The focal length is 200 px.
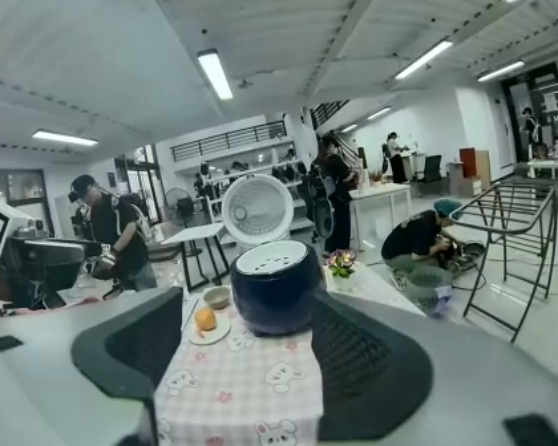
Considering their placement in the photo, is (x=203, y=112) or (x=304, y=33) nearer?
(x=304, y=33)

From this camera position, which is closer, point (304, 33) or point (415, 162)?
point (304, 33)

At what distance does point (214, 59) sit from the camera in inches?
59.17

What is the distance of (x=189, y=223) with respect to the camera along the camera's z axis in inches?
162.72

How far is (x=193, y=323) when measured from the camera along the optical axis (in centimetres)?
67.4

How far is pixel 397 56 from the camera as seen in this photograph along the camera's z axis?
101.00 inches

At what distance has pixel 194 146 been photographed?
417.1 centimetres

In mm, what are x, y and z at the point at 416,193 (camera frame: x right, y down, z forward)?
(3504, -664, 4661)

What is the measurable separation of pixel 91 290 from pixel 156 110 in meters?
3.464

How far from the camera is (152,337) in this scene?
0.068 metres

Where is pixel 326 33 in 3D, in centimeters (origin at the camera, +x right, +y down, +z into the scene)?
(70.0, -238.3, 191.9)

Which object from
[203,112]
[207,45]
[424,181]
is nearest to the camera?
[207,45]

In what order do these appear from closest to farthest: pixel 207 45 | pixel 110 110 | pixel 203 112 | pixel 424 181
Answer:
pixel 207 45
pixel 110 110
pixel 203 112
pixel 424 181

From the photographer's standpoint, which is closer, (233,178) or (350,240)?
(350,240)

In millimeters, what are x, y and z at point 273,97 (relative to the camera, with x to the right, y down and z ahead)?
(-69, -2661, 3782)

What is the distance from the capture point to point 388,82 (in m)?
3.718

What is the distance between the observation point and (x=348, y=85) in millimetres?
3721

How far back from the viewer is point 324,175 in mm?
2430

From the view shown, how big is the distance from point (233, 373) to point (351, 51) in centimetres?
379.1

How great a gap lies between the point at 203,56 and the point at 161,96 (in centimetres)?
155.6

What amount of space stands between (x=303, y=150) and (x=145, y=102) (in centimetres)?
307.4

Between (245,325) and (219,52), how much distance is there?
2.779m
